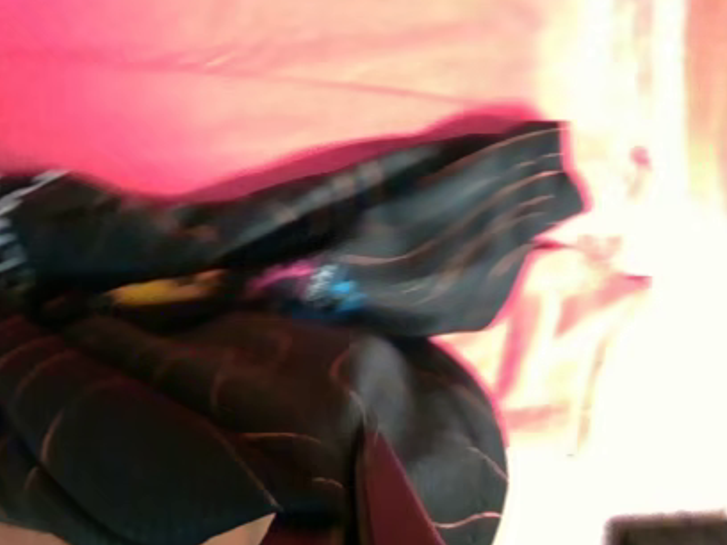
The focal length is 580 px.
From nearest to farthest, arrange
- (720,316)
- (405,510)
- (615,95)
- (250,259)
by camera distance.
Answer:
(405,510)
(250,259)
(615,95)
(720,316)

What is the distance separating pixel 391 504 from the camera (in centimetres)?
6.9

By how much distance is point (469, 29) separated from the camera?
231mm

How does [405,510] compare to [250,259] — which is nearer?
[405,510]

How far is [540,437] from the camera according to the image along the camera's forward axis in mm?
261

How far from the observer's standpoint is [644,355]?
263 millimetres

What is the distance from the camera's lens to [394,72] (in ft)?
0.752

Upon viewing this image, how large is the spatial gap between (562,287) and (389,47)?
12.4cm

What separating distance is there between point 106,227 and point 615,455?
240 mm

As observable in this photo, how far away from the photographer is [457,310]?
9.34 inches

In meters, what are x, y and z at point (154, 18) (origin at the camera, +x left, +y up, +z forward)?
(0.080, 0.096, 0.215)

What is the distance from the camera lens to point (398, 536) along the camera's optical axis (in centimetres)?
6.2

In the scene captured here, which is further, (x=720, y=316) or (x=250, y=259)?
(x=720, y=316)

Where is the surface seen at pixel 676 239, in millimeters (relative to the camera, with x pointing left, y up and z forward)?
(-137, 15, 257)

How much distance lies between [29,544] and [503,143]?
25.6 centimetres

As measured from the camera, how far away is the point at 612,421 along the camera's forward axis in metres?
0.265

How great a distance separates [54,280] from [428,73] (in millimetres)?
164

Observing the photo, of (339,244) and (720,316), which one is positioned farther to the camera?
(720,316)

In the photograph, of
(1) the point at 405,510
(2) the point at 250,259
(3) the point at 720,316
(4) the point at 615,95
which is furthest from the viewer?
(3) the point at 720,316

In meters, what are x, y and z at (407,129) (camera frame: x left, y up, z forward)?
(-0.017, 0.058, 0.232)

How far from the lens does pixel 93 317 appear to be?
0.673 feet

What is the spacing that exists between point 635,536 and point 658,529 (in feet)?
0.042

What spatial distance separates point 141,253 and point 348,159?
0.286 ft
